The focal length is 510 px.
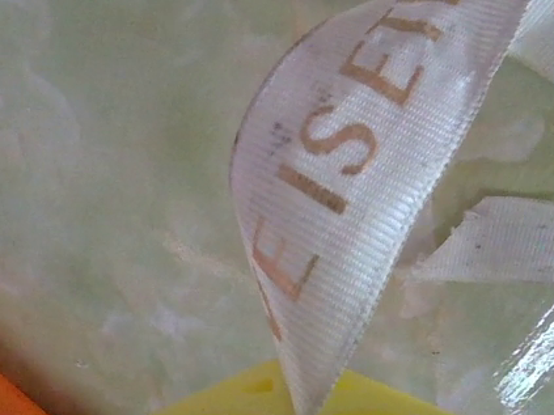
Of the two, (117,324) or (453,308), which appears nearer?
(453,308)

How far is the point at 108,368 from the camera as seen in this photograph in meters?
0.194

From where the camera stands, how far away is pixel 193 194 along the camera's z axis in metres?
0.145

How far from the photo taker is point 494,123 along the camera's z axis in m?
0.112

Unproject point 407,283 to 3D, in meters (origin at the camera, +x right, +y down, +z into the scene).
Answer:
(0.035, 0.020, 0.138)

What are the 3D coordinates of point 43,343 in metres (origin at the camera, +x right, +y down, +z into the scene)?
(-0.089, 0.052, 0.199)

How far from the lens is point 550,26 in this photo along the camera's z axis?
0.099 metres

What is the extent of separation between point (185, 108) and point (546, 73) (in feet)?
0.280

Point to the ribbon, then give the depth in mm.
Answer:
(388, 118), 54 mm

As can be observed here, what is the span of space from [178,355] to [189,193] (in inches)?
2.57

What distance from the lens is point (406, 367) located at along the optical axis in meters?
0.152

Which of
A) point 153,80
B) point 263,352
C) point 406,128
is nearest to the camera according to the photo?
point 406,128

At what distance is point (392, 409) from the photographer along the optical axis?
0.238 ft

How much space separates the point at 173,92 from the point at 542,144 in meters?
0.090

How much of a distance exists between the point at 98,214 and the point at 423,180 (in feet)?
0.419

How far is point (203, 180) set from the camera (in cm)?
14.2

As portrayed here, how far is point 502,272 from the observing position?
128 mm

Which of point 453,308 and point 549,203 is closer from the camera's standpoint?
point 549,203
